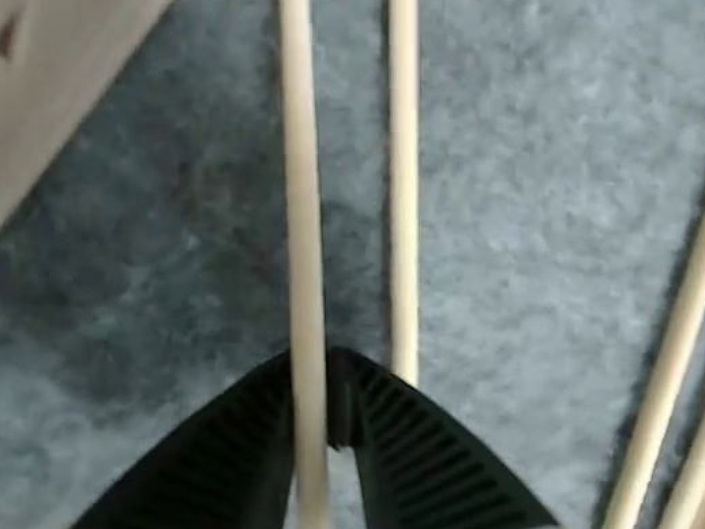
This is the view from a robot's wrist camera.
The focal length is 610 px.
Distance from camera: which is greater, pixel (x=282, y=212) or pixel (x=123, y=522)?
pixel (x=282, y=212)

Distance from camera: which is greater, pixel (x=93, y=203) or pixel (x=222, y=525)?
pixel (x=93, y=203)

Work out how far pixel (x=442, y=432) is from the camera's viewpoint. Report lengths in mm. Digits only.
99

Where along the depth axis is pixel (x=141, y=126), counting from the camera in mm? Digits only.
115

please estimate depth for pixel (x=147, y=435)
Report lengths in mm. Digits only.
118

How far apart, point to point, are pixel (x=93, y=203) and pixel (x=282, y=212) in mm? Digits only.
34

